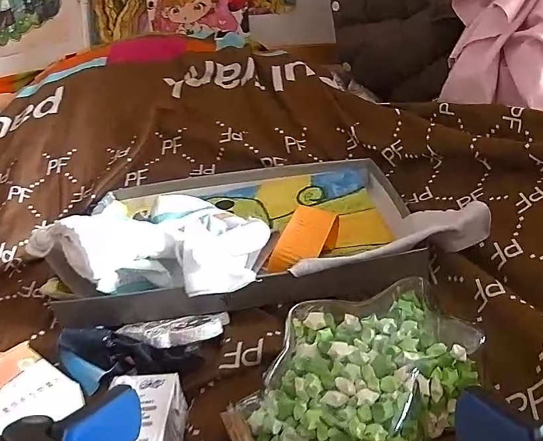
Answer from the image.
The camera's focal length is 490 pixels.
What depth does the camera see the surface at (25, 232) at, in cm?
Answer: Estimated at 60.0 centimeters.
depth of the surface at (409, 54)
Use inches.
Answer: I'd estimate 31.6 inches.
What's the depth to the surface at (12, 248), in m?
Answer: 0.571 meters or so.
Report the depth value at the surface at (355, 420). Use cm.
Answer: It's roughly 26.2 centimeters from the lens.
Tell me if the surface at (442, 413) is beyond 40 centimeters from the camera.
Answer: No.
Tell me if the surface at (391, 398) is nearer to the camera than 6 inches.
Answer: No.
